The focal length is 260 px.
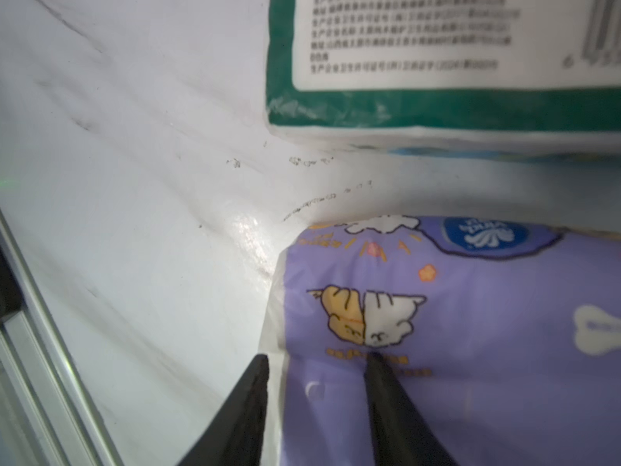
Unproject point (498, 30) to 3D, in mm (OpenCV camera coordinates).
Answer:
(45, -46, 60)

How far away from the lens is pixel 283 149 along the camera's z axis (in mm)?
132

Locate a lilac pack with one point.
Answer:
[516,323]

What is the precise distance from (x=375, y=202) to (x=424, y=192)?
0.074 feet

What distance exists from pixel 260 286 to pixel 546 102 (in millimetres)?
132

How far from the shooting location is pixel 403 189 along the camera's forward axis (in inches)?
4.80

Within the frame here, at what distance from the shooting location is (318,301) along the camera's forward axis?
0.09m

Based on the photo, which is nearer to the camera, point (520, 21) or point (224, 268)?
point (520, 21)

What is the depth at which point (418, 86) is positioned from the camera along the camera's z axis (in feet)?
0.22

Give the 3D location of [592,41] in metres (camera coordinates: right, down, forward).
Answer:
(0.064, -0.041, 0.056)

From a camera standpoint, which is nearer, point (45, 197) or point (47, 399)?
point (45, 197)

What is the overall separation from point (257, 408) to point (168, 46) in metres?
0.17

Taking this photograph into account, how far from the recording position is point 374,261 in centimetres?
8.4

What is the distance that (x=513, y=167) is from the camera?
11.0 centimetres

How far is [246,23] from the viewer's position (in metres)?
0.13

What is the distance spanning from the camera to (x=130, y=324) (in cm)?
16.9

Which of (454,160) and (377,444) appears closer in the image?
(377,444)

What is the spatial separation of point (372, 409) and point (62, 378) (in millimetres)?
222
